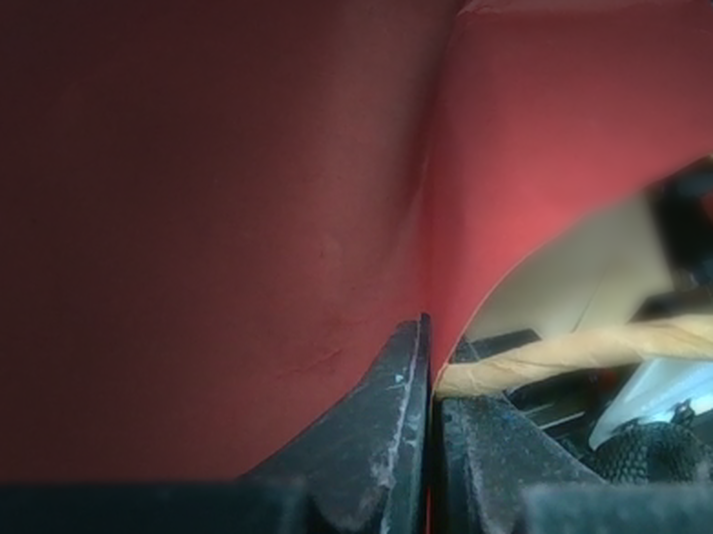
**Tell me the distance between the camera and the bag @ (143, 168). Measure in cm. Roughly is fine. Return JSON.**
{"result_cm": 17}

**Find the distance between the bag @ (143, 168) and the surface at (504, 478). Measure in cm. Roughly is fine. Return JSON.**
{"result_cm": 12}

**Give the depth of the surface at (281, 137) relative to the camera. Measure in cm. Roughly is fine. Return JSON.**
{"result_cm": 17}

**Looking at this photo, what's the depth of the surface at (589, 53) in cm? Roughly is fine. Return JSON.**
{"result_cm": 15}

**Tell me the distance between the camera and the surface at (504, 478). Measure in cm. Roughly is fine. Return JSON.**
{"result_cm": 8}

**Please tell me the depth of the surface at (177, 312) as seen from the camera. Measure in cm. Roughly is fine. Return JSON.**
{"result_cm": 17}

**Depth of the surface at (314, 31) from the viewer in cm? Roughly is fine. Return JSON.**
{"result_cm": 17}

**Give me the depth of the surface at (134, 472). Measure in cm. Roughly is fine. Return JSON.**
{"result_cm": 16}

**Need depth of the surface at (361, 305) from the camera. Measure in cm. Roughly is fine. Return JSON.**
{"result_cm": 16}

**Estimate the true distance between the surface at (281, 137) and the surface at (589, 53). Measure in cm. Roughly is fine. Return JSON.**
{"result_cm": 6}

